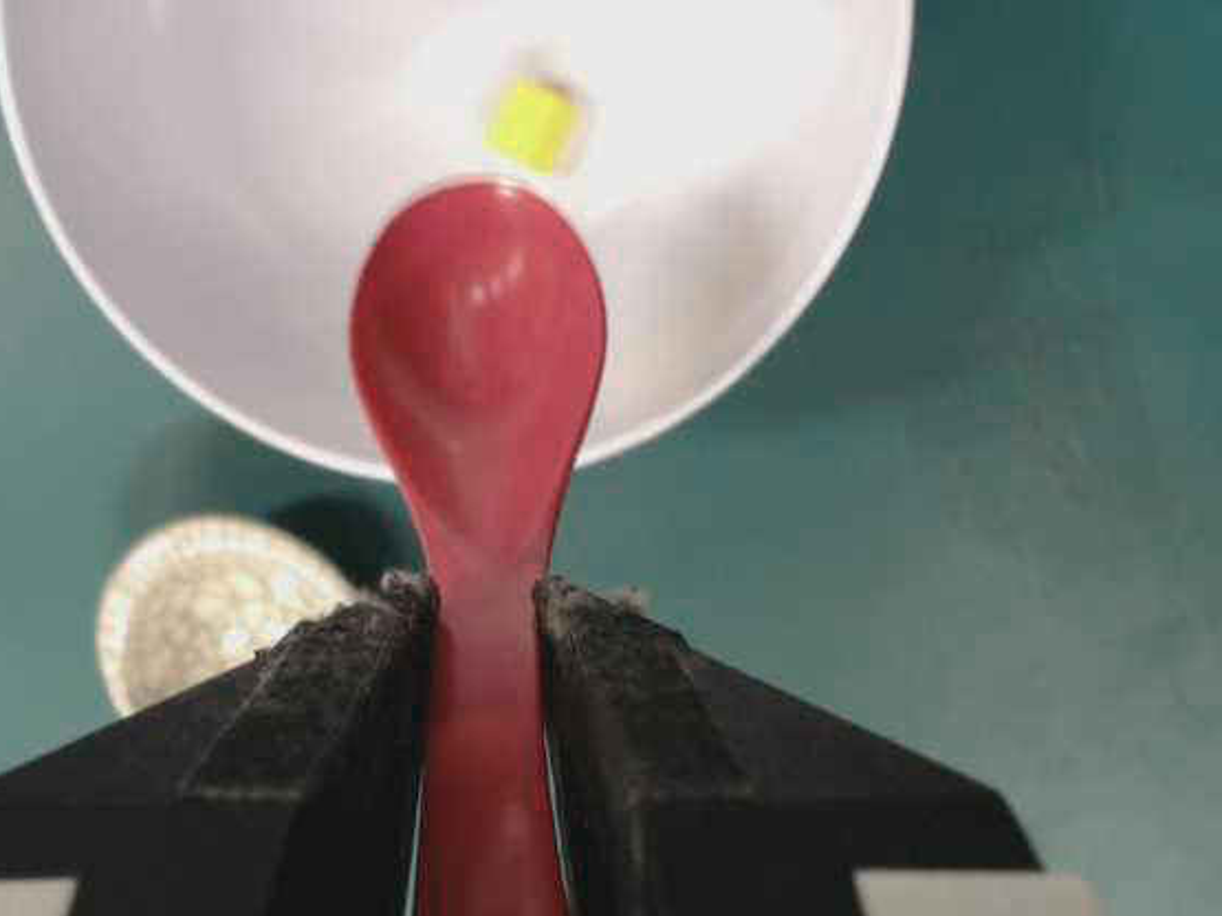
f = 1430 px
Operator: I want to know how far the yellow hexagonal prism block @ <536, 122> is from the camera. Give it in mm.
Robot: ~276 mm
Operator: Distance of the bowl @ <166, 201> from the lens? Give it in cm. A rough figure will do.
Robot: ~27 cm
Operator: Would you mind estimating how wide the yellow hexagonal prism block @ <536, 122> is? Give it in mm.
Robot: ~17 mm
